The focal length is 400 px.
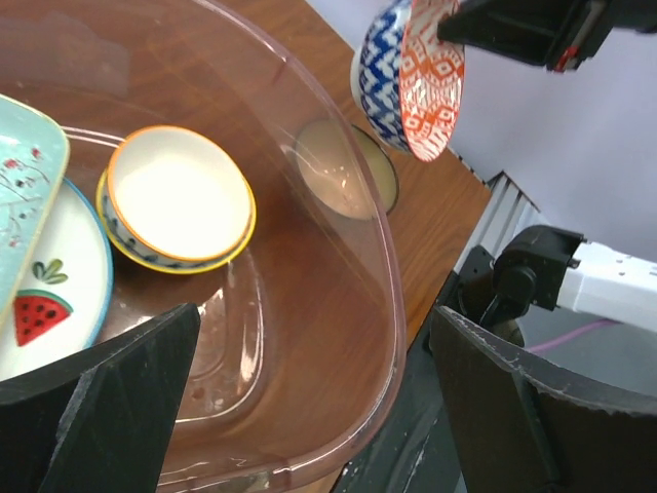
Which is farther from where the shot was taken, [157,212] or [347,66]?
[347,66]

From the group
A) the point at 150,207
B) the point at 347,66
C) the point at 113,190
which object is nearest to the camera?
the point at 113,190

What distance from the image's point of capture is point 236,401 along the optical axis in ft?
1.102

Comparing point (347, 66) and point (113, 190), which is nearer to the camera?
point (113, 190)

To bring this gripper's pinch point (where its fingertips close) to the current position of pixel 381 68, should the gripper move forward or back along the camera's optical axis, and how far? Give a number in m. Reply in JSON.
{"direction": "forward", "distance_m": 0.088}

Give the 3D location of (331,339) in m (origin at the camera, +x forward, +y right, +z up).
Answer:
(0.405, -0.004, -0.090)

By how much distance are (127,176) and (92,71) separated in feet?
0.357

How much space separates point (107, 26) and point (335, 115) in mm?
181

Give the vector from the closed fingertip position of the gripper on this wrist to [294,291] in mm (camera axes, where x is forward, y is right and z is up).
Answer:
(259, -33, -18)

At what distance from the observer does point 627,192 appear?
0.619 m

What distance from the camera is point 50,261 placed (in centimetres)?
27.1

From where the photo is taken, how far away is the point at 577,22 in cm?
25.0

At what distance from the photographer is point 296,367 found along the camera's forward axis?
1.227 feet

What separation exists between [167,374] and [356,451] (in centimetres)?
12.6

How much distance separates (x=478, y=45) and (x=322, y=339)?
11.34 inches

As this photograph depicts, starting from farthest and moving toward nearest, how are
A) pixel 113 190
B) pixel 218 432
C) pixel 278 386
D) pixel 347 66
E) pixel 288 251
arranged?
pixel 347 66 > pixel 288 251 > pixel 278 386 > pixel 218 432 > pixel 113 190

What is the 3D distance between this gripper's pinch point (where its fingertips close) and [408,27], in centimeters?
17.6

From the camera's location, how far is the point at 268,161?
395mm

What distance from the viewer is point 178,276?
0.355m

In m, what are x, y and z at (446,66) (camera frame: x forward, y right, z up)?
(0.303, 0.085, 0.140)

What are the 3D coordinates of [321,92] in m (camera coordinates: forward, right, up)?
(0.305, -0.010, 0.120)

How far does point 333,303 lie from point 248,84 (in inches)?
8.88

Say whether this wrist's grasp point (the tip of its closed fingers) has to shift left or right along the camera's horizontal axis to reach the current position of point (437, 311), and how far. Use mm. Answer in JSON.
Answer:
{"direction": "right", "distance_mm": 44}

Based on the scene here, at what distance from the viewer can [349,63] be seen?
62.1 cm

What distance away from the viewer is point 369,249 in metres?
0.288

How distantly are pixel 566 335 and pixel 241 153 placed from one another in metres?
0.527

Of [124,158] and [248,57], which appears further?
[248,57]
